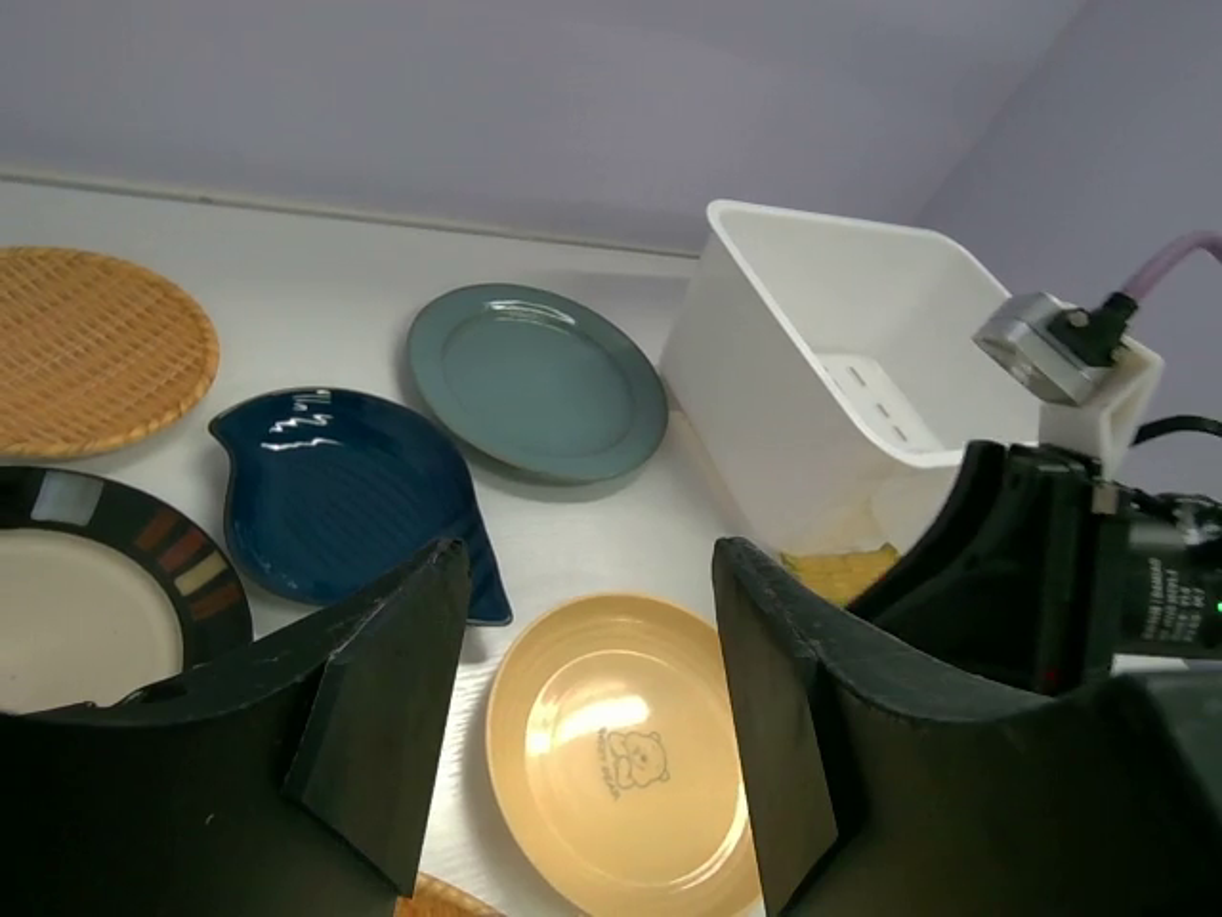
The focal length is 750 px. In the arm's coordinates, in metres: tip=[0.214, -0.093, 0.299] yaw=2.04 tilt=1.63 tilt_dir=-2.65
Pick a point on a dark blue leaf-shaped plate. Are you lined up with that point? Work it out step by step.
Dark blue leaf-shaped plate: pixel (346, 482)
Going straight down, the gripper lands at: (374, 893)
Error right in the picture: about -0.066 m
Error up in the picture: about 0.228 m
Picture right, in the arm's axes = (cos(yaw), sin(yaw)) = (cos(2.04), sin(2.04)) = (-0.452, 0.892)
Picture up, in the arm's axes = (-sin(yaw), cos(yaw)) = (-0.892, -0.452)
Move = error right * picture right + error up * picture up = -0.066 * (-0.452, 0.892) + 0.228 * (-0.892, -0.452) = (-0.174, -0.162) m
Goal = tip + move = (0.214, -0.093) + (-0.174, -0.162) = (0.040, -0.255) m
Length of the move = sqrt((-0.174)^2 + (-0.162)^2) = 0.238 m
Lined up (within 0.02 m)? 0.238 >= 0.02, so no
